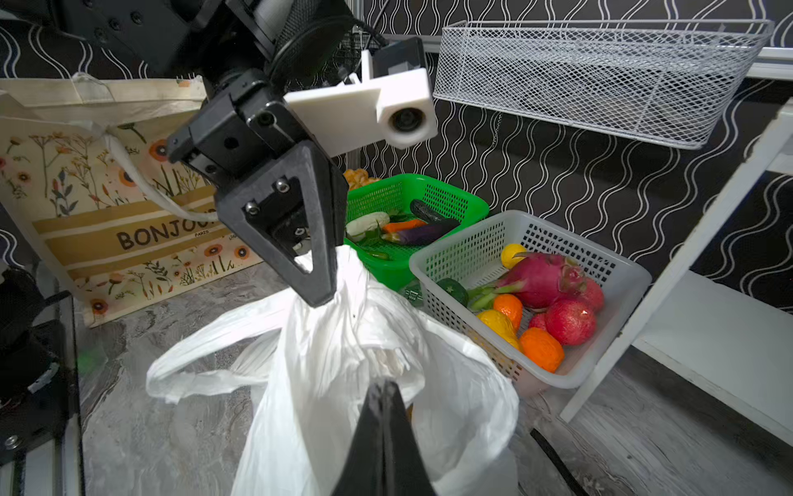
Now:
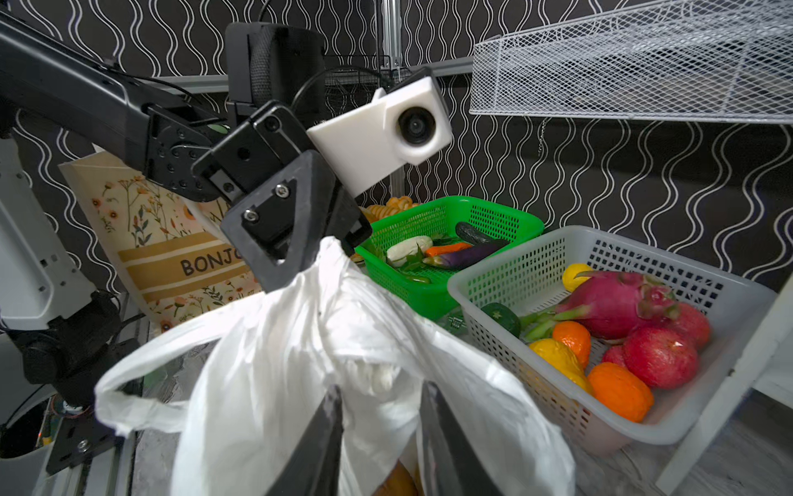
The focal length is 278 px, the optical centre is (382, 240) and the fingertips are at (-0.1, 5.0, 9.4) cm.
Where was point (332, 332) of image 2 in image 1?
[361, 331]
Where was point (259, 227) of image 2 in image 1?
[259, 219]
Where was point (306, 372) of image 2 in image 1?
[346, 363]
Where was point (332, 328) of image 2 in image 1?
[361, 328]
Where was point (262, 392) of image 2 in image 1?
[315, 379]
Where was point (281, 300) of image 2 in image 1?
[327, 311]
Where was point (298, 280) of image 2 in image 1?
[337, 297]
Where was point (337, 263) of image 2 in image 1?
[361, 277]
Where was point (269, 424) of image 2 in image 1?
[321, 402]
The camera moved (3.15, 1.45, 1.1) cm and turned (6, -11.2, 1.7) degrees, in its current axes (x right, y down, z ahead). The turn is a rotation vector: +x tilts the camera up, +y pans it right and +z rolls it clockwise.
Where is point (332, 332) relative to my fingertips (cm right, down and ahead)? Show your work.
In image 1: (361, 331)
Lens distortion: small
Corrected for the turn = (361, 331) rotated by (-6, 11.2, -1.7) degrees = (419, 365)
Parallax in x = 419 − 332 = 87 px
Pixels from centre = 419 − 382 = 37 px
Depth = (focal length × move right − pixels from centre × move ahead) / parallax = (278 × 3.15 − 37 × 1.1) / 87 = (875.7 − 40.7) / 87 = 835 / 87 = 9.6 cm
Right of the camera ≈ -1.7 cm
Down from the camera ≈ 3.0 cm
Offset = (right, down, depth) − fingertips = (-1.7, 3.0, 9.6) − (-0.1, 5.0, 9.4) = (-1.6, -2.0, 0.2) cm
Would the fingertips close on that exact spot? maybe
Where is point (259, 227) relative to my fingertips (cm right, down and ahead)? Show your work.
In image 1: (259, 219)
Lens distortion: small
Corrected for the turn = (259, 219) rotated by (-6, 11.2, -1.7) degrees = (320, 251)
Parallax in x = 320 − 259 = 61 px
Pixels from centre = 320 − 382 = -62 px
Depth = (focal length × move right − pixels from centre × move ahead) / parallax = (278 × 3.15 − (-62) × 1.1) / 61 = (875.7 − (-68.2)) / 61 = 943.9 / 61 = 15.5 cm
Right of the camera = (x − centre x) × depth / focal length = (259 − 382) × 15.5 / 278 = -6.9 cm
Down from the camera = (y − centre y) × depth / focal length = (227 − 240) × 15.5 / 278 = -0.7 cm
Offset = (right, down, depth) − fingertips = (-6.9, -0.7, 15.5) − (-0.1, 5.0, 9.4) = (-6.8, -5.7, 6.1) cm
Would the fingertips close on that exact spot? no
